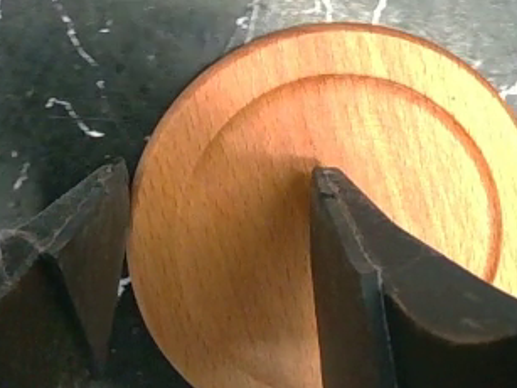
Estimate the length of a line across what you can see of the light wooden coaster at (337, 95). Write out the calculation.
Physical size ≈ 8.8 cm
Opposite edges: (148, 327), (499, 97)
Size in the image = sqrt((499 - 148)^2 + (327 - 97)^2) = 420 px
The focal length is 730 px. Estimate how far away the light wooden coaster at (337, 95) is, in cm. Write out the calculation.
Depth = focal length * physical size / size in the image = 730 * 8.8 / 420 = 15.3 cm
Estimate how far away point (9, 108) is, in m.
0.15
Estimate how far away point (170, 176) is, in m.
0.15
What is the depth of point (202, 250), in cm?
15.3
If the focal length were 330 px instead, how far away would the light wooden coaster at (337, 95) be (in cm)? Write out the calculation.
Depth = focal length * physical size / size in the image = 330 * 8.8 / 420 = 6.9 cm
